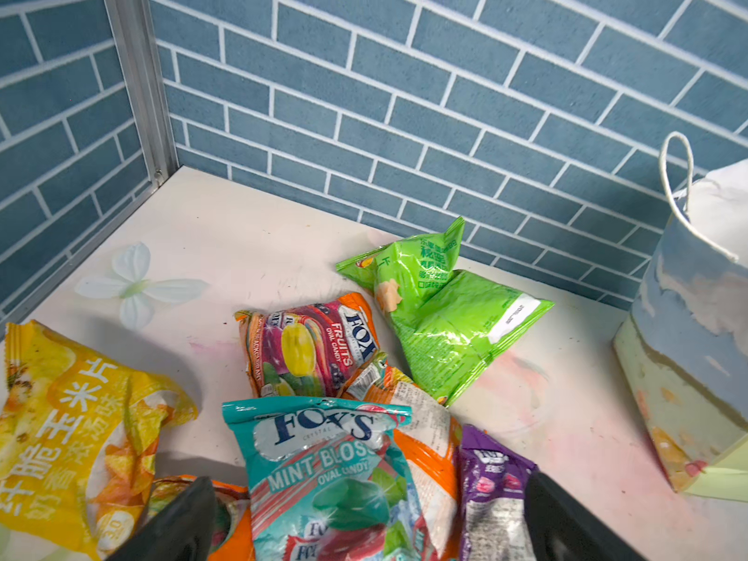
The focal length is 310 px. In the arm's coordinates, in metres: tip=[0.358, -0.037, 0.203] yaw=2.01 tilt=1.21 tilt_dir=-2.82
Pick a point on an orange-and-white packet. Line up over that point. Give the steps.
Orange-and-white packet: at (426, 428)
Going straight down, the gripper lands at: (305, 538)
Error right in the picture ≈ 0.096 m
Error up in the picture ≈ 0.077 m
Picture right, in the arm's axes = (cos(yaw), sin(yaw)) = (cos(2.01), sin(2.01)) = (-0.425, 0.905)
Picture up, in the arm's axes = (-sin(yaw), cos(yaw)) = (-0.905, -0.425)
Move = error right * picture right + error up * picture up = 0.096 * (-0.425, 0.905) + 0.077 * (-0.905, -0.425) = (-0.110, 0.054) m
New position = tip + move = (0.358, -0.037) + (-0.110, 0.054) = (0.248, 0.017) m
Distance to move = sqrt((-0.110)^2 + 0.054^2) = 0.123 m
Lined up before the move (within 0.02 m)? 0.123 >= 0.02, so no
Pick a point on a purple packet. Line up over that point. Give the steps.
Purple packet: at (490, 485)
Going straight down, the gripper lands at: (305, 538)
Error right in the picture ≈ 0.146 m
Error up in the picture ≈ 0.038 m
Picture right, in the arm's axes = (cos(yaw), sin(yaw)) = (cos(2.01), sin(2.01)) = (-0.425, 0.905)
Picture up, in the arm's axes = (-sin(yaw), cos(yaw)) = (-0.905, -0.425)
Move = error right * picture right + error up * picture up = 0.146 * (-0.425, 0.905) + 0.038 * (-0.905, -0.425) = (-0.096, 0.116) m
New position = tip + move = (0.358, -0.037) + (-0.096, 0.116) = (0.262, 0.079) m
Distance to move = sqrt((-0.096)^2 + 0.116^2) = 0.151 m
Lined up before the move (within 0.02 m)? 0.151 >= 0.02, so no
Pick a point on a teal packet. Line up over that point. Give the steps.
Teal packet: at (325, 477)
Going straight down, the gripper lands at: (305, 538)
Error right in the picture ≈ 0.006 m
Error up in the picture ≈ 0.027 m
Picture right, in the arm's axes = (cos(yaw), sin(yaw)) = (cos(2.01), sin(2.01)) = (-0.425, 0.905)
Picture up, in the arm's axes = (-sin(yaw), cos(yaw)) = (-0.905, -0.425)
Move = error right * picture right + error up * picture up = 0.006 * (-0.425, 0.905) + 0.027 * (-0.905, -0.425) = (-0.027, -0.006) m
New position = tip + move = (0.358, -0.037) + (-0.027, -0.006) = (0.331, -0.043) m
Distance to move = sqrt((-0.027)^2 + (-0.006)^2) = 0.028 m
Lined up before the move (within 0.02 m)? 0.028 >= 0.02, so no
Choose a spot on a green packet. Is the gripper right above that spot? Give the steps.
Green packet: at (446, 311)
Going straight down, the gripper lands at: (305, 538)
Error right in the picture ≈ 0.113 m
Error up in the picture ≈ 0.173 m
Picture right, in the arm's axes = (cos(yaw), sin(yaw)) = (cos(2.01), sin(2.01)) = (-0.425, 0.905)
Picture up, in the arm's axes = (-sin(yaw), cos(yaw)) = (-0.905, -0.425)
Move = error right * picture right + error up * picture up = 0.113 * (-0.425, 0.905) + 0.173 * (-0.905, -0.425) = (-0.205, 0.029) m
New position = tip + move = (0.358, -0.037) + (-0.205, 0.029) = (0.153, -0.008) m
Distance to move = sqrt((-0.205)^2 + 0.029^2) = 0.207 m
Lined up (within 0.02 m)? 0.207 >= 0.02, so no
